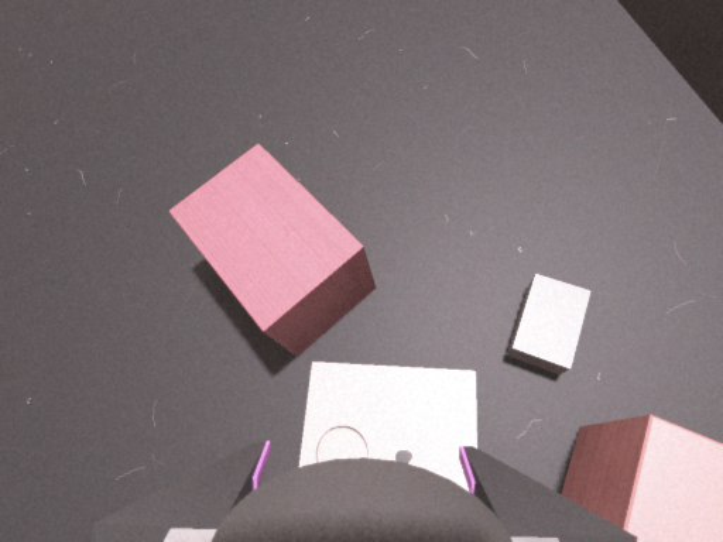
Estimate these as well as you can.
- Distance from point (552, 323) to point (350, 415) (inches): 4.4
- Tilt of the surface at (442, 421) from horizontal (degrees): 0
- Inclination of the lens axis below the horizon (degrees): 65
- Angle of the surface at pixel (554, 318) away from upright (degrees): 90
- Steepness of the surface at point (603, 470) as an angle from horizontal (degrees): 90
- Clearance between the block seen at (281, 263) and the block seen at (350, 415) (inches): 0.6
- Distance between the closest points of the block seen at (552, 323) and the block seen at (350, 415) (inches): 0.9
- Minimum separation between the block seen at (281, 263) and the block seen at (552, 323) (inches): 3.2
